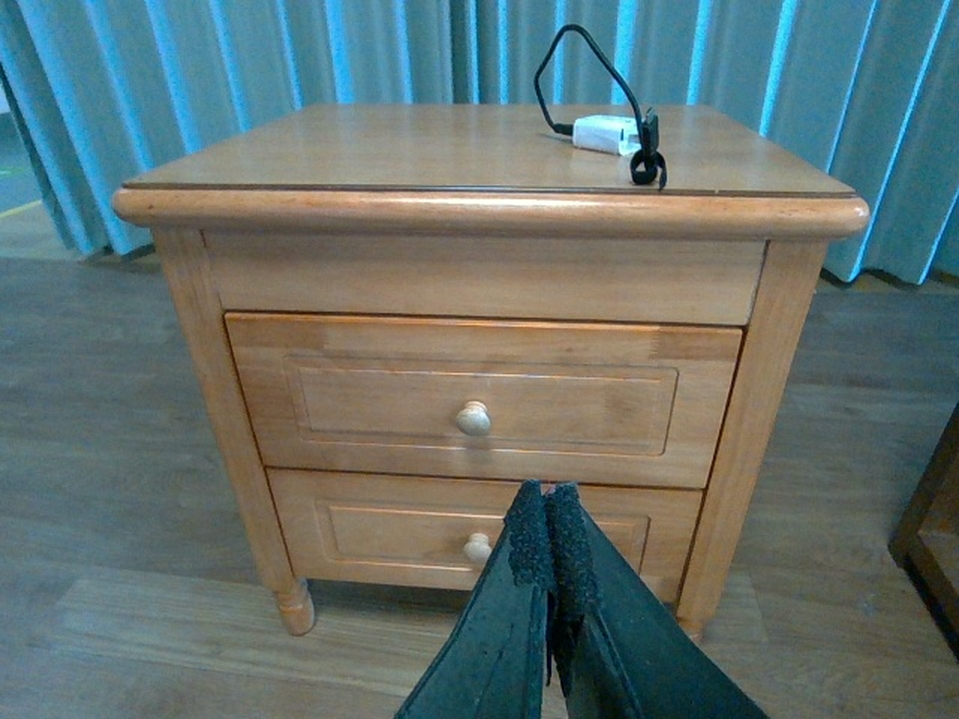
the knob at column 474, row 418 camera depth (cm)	44.4
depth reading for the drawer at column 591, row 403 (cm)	45.0
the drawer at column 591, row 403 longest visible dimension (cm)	37.0
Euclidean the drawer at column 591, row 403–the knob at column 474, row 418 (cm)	8.9
